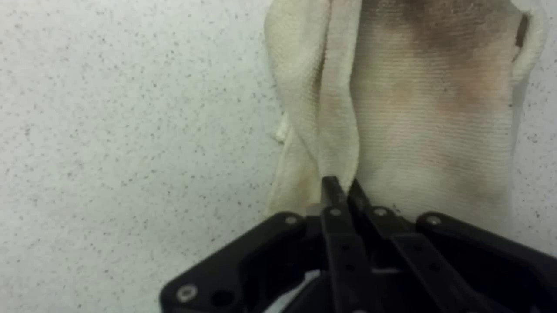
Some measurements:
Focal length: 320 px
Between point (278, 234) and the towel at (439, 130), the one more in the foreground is point (278, 234).
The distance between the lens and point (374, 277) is 86 mm.
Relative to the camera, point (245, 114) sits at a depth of 182 mm.
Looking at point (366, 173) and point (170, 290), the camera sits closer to point (170, 290).
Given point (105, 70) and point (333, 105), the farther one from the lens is point (105, 70).
